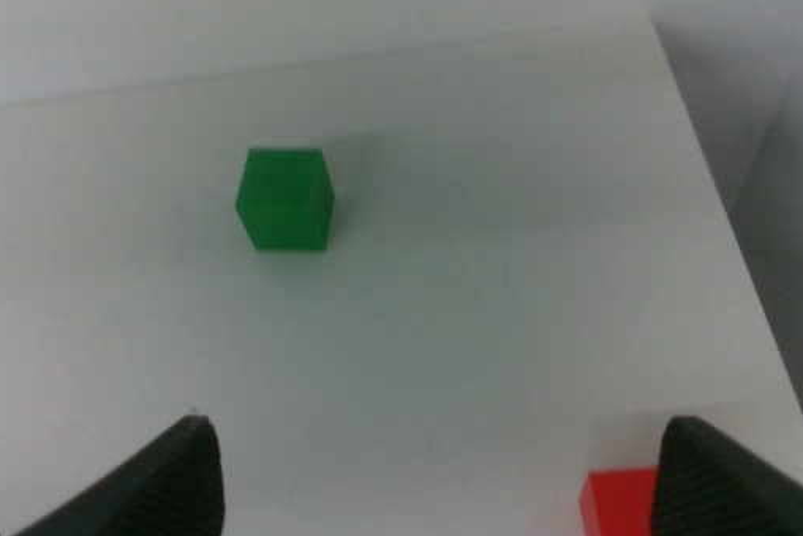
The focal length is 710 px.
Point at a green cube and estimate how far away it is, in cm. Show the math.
Pixel: (285, 198)
Edge pixels: (285, 149), (285, 250)
Size in the image = 250 − 149 = 101 px
Real size ≈ 7.0 cm
Distance = focal length × real size / size in the image = 710 × 7.0 / 101 = 49.2 cm
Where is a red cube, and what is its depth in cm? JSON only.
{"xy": [625, 514], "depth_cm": 33.4}
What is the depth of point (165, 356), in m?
0.467
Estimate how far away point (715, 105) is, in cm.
69.2
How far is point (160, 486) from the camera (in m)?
0.092
